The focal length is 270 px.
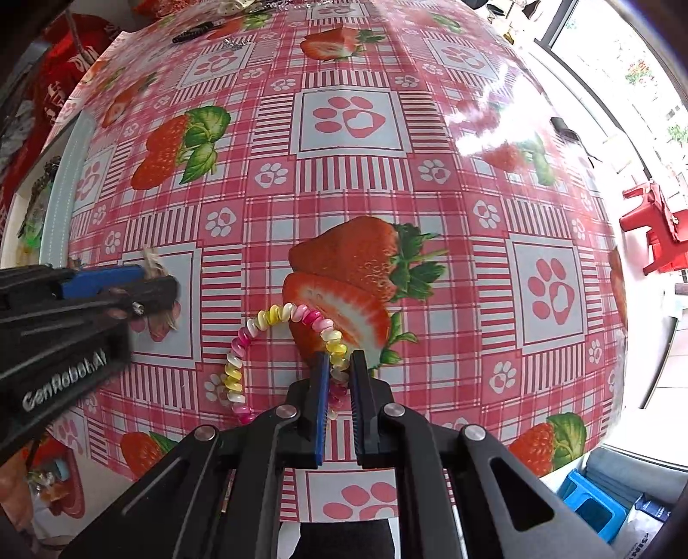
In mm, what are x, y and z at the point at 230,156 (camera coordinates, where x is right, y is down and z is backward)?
(-69, -89, -145)

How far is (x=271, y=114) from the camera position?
0.491ft

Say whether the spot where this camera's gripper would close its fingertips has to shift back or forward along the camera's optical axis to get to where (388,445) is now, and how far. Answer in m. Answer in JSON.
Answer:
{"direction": "back", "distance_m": 0.064}

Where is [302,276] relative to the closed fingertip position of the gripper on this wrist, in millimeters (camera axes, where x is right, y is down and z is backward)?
(-18, -45, -2)

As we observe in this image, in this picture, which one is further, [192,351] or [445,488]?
[192,351]

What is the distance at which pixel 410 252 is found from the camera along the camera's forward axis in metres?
0.132

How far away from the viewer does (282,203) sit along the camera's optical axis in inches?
5.45

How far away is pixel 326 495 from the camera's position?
113 millimetres

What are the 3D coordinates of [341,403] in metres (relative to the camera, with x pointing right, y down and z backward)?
(0.002, 0.053, -0.121)

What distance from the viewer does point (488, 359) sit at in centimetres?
12.3

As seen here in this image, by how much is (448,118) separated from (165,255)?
8.33 inches

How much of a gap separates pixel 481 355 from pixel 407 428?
82mm

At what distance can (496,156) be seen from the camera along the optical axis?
142 millimetres

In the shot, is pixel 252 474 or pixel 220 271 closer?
pixel 252 474

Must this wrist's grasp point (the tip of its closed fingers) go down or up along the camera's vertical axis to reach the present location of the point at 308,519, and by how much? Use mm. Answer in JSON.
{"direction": "down", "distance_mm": 92}

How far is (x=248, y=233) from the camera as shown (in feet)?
0.448

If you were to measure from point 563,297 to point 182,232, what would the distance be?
24.6 cm

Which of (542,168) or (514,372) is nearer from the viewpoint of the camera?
(514,372)

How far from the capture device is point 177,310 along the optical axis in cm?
13.2

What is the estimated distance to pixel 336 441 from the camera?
0.387ft

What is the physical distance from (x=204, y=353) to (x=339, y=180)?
0.120m

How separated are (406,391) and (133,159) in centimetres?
26.2

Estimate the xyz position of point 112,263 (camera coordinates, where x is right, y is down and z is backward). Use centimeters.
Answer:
(-16.0, -2.2, -13.7)

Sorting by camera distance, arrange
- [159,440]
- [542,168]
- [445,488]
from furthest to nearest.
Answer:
[542,168] > [159,440] > [445,488]

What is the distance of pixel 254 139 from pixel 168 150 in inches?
2.95

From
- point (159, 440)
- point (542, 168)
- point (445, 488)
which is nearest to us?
point (445, 488)

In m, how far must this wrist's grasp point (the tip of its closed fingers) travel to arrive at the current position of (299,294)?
0.041
